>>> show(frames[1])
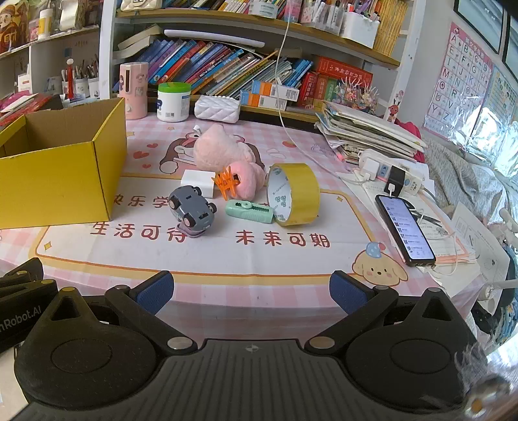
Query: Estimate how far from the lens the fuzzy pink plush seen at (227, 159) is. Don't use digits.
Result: Thirty-eight centimetres
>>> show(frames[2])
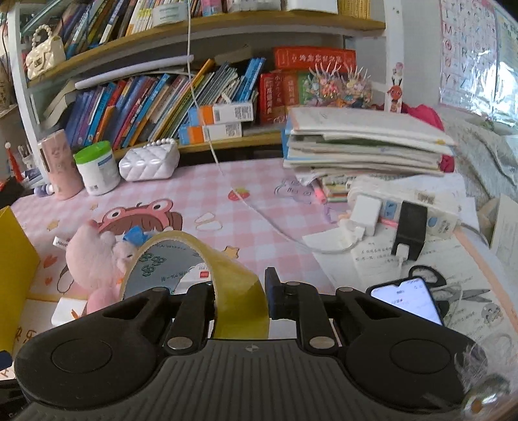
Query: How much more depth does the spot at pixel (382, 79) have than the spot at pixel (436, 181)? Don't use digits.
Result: Fifteen centimetres
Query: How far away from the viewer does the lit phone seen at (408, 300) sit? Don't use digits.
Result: Nineteen centimetres
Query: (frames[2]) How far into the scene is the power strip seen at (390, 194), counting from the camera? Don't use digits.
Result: Twenty-eight centimetres
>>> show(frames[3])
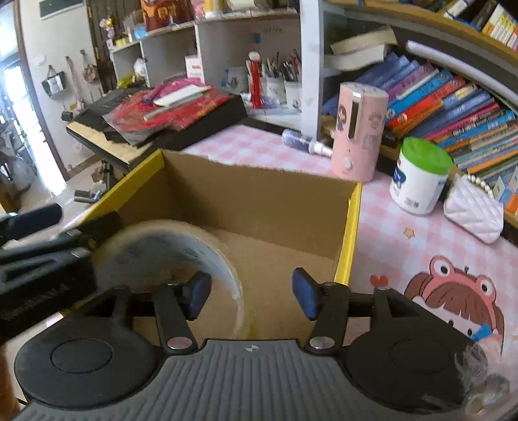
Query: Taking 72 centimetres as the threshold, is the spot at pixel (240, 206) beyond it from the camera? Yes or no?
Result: No
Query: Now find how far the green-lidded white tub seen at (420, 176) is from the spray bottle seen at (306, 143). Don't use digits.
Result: Twenty-four centimetres
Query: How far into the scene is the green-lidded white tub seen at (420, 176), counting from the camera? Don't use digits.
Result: Twenty-nine centimetres
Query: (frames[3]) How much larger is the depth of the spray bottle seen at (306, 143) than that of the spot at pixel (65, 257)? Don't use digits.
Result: Thirty-eight centimetres
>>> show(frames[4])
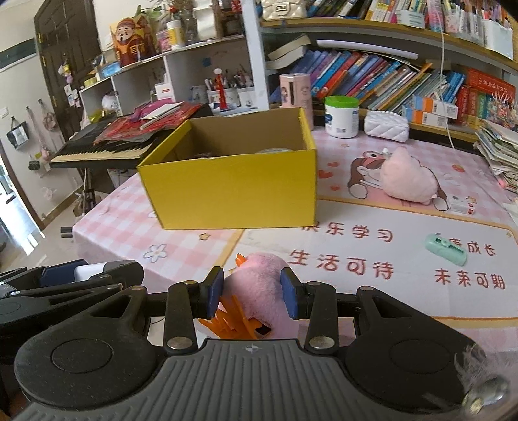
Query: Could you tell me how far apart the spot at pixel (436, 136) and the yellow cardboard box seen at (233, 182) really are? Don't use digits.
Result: Sixty-four centimetres
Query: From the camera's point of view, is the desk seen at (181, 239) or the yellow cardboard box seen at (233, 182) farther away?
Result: The desk
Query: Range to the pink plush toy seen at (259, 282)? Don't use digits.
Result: Thirteen centimetres
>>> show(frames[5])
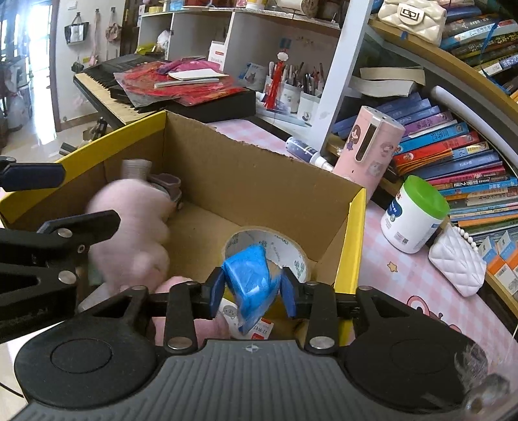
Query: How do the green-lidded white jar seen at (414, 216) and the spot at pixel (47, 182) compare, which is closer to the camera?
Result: The spot at pixel (47, 182)
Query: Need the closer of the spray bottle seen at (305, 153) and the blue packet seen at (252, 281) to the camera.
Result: The blue packet
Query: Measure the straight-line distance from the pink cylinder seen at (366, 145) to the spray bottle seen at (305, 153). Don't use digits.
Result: Fifteen centimetres
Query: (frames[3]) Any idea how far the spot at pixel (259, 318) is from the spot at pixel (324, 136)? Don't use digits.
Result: Forty-one centimetres
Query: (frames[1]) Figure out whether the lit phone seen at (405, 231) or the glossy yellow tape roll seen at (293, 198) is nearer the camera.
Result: The glossy yellow tape roll
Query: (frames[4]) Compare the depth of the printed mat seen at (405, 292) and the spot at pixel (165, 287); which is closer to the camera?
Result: The printed mat seen at (405, 292)
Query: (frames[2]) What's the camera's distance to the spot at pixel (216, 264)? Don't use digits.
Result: Ten centimetres
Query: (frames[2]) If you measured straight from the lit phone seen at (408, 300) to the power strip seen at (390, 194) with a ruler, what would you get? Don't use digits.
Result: Fifteen centimetres
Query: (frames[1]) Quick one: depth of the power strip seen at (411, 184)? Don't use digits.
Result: Forty-eight centimetres
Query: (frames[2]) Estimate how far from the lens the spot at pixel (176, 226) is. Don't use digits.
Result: Thirty-six centimetres
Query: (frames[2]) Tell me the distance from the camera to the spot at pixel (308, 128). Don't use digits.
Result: Thirty-two centimetres
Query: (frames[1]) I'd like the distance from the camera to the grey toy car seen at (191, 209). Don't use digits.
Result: Twenty-eight centimetres
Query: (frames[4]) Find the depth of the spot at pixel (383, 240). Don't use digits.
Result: Twenty-nine centimetres
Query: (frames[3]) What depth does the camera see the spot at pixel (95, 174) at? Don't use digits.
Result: One hundred thirty-two centimetres
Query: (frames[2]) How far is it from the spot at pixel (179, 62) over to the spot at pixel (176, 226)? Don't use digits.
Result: Thirty-nine centimetres
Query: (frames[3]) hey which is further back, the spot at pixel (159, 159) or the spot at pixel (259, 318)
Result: The spot at pixel (159, 159)
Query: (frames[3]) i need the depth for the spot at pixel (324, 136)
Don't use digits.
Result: Forty-nine centimetres
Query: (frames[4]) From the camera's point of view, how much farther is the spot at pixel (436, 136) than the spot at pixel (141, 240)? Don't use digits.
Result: Sixteen centimetres
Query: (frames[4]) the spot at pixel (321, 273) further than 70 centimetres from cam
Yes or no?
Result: No
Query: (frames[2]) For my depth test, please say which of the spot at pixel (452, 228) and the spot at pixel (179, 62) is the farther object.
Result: The spot at pixel (179, 62)
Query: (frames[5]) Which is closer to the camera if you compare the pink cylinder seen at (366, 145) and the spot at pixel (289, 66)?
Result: The pink cylinder seen at (366, 145)
